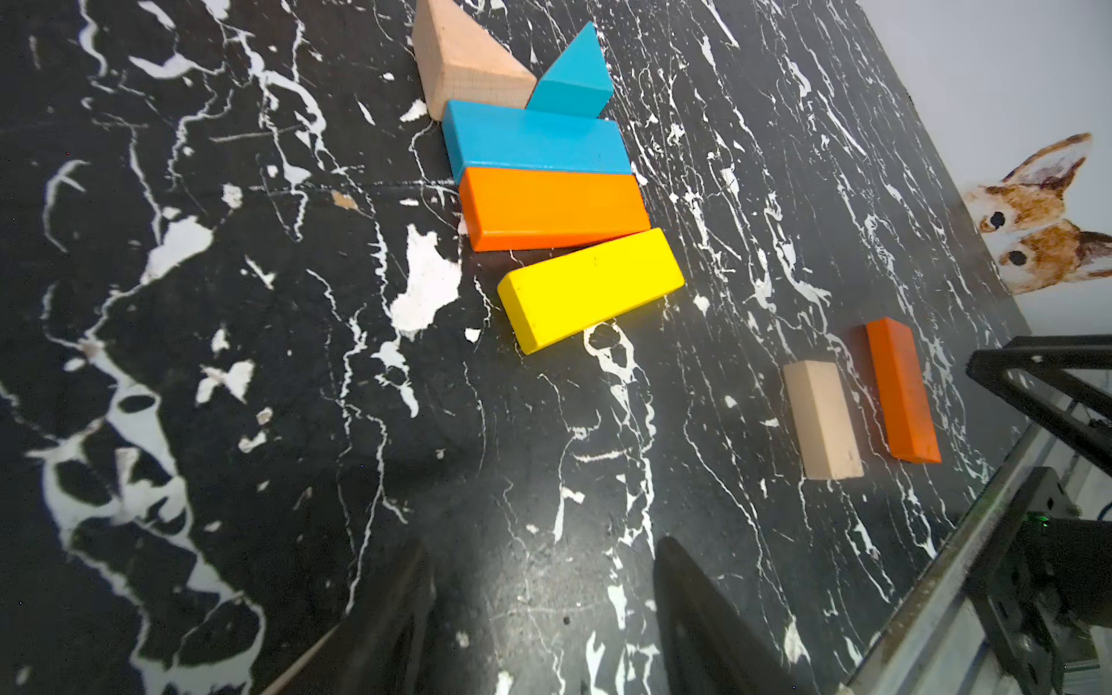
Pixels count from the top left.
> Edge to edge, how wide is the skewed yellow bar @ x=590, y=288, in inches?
1.2 inches
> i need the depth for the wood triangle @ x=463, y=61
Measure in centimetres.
15.0 centimetres
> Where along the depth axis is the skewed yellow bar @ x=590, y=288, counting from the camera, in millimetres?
165 millimetres
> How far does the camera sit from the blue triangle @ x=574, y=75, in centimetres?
17.3 centimetres
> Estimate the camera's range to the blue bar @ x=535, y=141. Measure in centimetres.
17.3 centimetres
